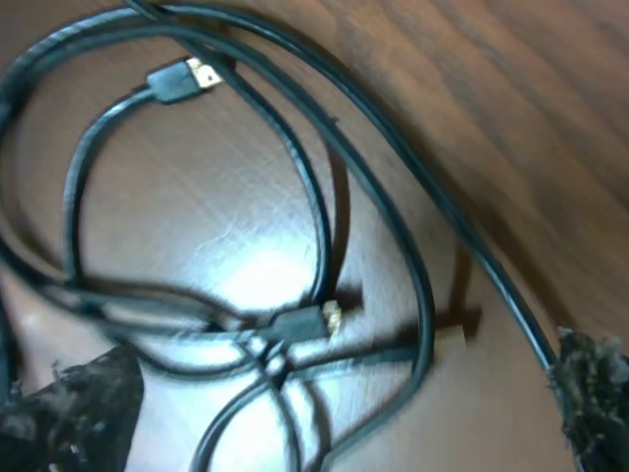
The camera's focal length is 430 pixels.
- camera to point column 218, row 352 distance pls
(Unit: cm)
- Approx. 19.0cm
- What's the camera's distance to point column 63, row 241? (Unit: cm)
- Approx. 20.9cm
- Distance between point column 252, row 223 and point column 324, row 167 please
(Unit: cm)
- Approx. 3.9cm
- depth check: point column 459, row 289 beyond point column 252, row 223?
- No
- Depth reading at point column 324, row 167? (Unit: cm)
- Approx. 16.6cm
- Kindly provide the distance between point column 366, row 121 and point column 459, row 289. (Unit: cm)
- Approx. 7.2cm
